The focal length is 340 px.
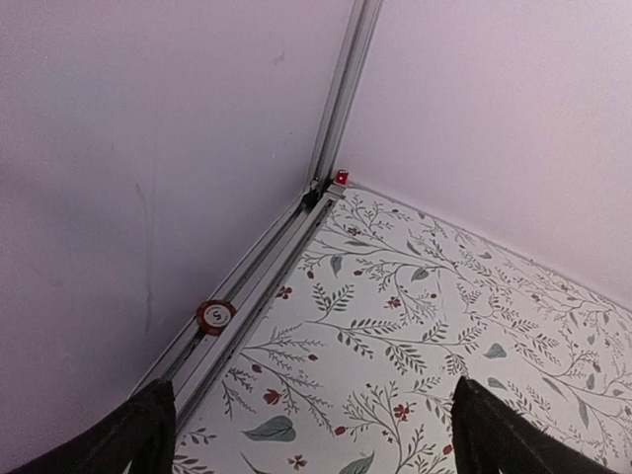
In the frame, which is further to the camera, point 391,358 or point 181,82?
point 391,358

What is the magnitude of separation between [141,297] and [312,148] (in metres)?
0.33

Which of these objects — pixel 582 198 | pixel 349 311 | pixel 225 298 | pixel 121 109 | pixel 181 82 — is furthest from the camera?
pixel 582 198

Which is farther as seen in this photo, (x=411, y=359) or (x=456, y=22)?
(x=456, y=22)

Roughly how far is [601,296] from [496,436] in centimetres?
56.3

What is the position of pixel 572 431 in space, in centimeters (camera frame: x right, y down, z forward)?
(24.9, 19.0, 21.7)

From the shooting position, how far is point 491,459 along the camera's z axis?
7.1 cm

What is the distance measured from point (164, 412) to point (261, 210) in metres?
0.29

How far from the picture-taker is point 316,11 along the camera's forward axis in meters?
0.27

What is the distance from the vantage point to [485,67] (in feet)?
1.20

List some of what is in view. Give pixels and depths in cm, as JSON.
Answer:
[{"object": "aluminium rail", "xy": [262, 272], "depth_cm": 34.3}]

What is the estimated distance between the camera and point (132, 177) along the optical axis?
15.7cm

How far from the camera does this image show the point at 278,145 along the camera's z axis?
0.34 m

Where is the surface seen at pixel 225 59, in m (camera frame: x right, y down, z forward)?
(-0.055, -0.109, 0.189)

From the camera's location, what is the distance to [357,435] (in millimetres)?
200

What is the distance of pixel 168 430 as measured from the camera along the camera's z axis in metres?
0.09

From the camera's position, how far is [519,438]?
0.187 ft

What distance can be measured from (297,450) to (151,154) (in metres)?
0.20
